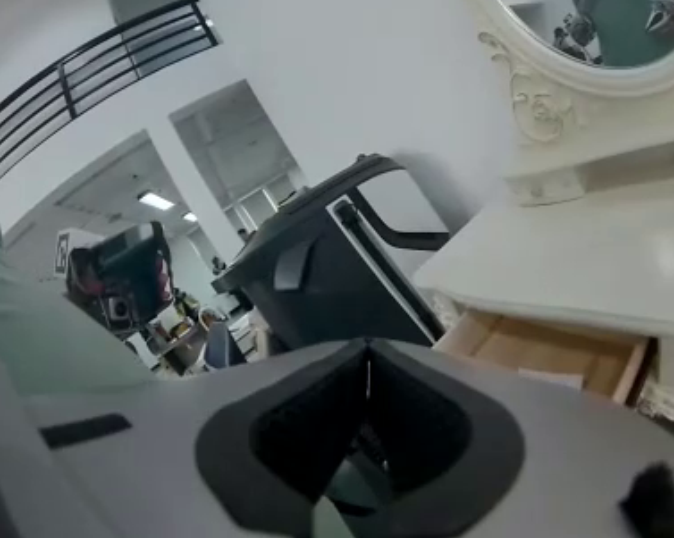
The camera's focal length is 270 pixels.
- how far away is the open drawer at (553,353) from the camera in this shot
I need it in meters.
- 0.376 m.
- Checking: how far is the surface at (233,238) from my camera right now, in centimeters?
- 216.8 cm.
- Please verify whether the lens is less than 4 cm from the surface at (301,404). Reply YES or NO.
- NO.
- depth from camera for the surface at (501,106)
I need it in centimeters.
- 53.9 cm.
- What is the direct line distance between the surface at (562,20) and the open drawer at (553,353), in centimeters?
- 64.0 cm.
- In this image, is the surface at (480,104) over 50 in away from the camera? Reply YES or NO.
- NO.
